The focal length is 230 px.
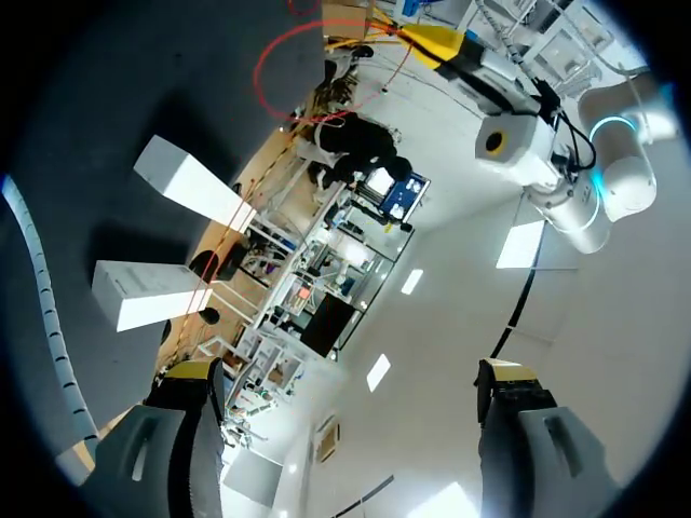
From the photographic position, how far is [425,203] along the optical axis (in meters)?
4.487

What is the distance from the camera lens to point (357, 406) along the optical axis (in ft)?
10.983

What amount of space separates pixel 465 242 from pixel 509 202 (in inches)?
40.94

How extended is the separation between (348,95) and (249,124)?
93.48 inches

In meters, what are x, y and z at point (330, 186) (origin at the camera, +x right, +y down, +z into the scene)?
(-0.353, -1.321, 3.703)

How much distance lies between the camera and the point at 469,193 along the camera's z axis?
10.559 feet

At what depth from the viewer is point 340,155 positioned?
174.9cm

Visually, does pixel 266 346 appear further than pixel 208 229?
Yes

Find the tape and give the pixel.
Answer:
[283,44]

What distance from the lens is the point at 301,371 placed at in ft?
14.589

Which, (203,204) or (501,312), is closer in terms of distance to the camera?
(203,204)

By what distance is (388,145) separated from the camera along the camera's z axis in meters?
1.535

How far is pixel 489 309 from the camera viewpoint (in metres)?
2.033

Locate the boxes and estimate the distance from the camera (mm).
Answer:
[189, 183], 233 mm

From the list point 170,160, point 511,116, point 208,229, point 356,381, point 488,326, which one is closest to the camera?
point 511,116

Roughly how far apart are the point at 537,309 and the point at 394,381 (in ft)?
7.286

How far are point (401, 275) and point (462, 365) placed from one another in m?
4.040

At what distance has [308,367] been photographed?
4.606 metres

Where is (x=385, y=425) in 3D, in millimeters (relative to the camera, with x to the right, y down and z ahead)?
(432, 2042, 2329)
